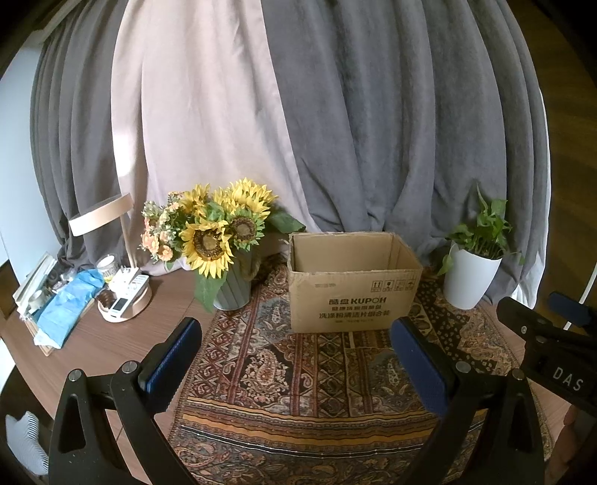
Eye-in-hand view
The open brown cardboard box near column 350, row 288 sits 369 mm from the camera.
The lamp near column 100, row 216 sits 341 mm from the camera.
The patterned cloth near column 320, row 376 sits 348 mm from the camera.
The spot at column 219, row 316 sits 485 mm from the camera.
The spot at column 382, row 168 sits 470 mm from the camera.
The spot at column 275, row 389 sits 328 mm from the camera.
